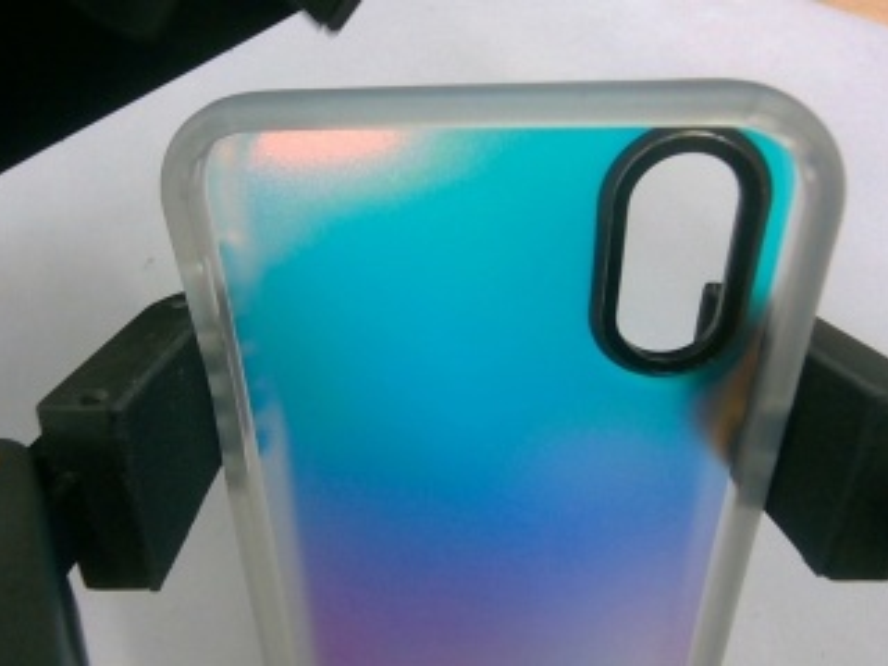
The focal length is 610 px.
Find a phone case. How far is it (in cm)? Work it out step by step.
Pixel: (475, 453)
Edges: (213, 383), (798, 370)
Apparent span = √((798 − 213)² + (383 − 370)²) = 585 px
True span ≈ 7.2 cm
Distance = focal length × true span ÷ apparent span = 610 × 7.2 ÷ 585 = 7.5 cm
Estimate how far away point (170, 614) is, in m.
0.21
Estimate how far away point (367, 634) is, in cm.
9.6
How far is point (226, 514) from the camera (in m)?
0.23
